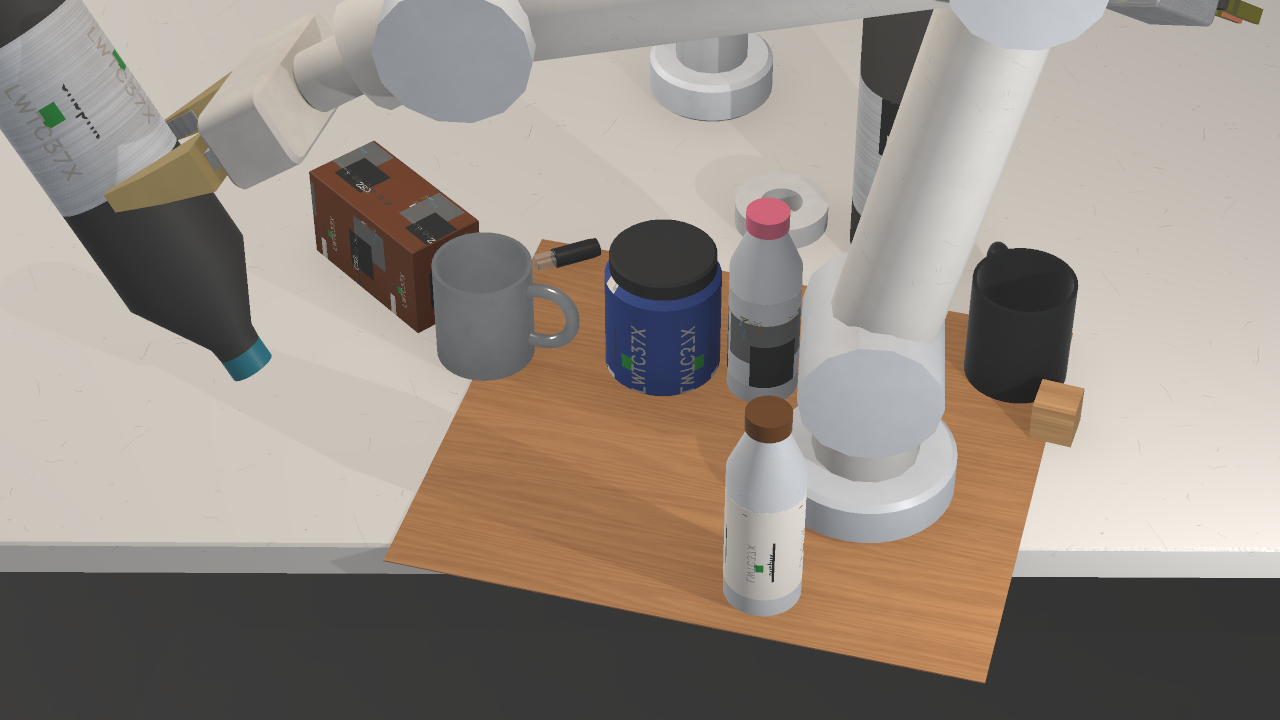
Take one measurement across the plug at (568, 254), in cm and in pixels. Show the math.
Physical size ~ 5.1 cm
Opposite edges: (534, 263), (599, 246)
Size in pixels = sqrt((599 - 534)**2 + (263 - 246)**2) = 67 px
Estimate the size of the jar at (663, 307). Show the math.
Physical size ~ 12.4 cm
Opposite edges: (663, 219), (663, 395)
Size in pixels = 395 - 219 = 176 px
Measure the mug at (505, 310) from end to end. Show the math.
Physical size ~ 10.1 cm
Opposite edges: (501, 234), (510, 374)
Size in pixels = sqrt((510 - 501)**2 + (374 - 234)**2) = 140 px
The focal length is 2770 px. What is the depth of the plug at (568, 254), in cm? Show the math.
Depth = focal length * physical size / size in pixels = 2770 * 5.1 / 67 = 210.9 cm
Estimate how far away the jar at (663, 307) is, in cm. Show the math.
Depth = focal length * physical size / size in pixels = 2770 * 12.4 / 176 = 195.2 cm
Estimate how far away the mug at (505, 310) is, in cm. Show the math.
Depth = focal length * physical size / size in pixels = 2770 * 10.1 / 140 = 199.8 cm
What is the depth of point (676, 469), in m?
1.90
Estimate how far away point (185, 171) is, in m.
1.67
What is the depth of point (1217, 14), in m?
2.10
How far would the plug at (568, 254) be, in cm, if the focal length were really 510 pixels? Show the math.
Depth = focal length * physical size / size in pixels = 510 * 5.1 / 67 = 38.8 cm
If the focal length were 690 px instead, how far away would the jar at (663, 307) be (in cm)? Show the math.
Depth = focal length * physical size / size in pixels = 690 * 12.4 / 176 = 48.6 cm
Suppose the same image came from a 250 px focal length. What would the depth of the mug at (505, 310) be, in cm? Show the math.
Depth = focal length * physical size / size in pixels = 250 * 10.1 / 140 = 18.0 cm
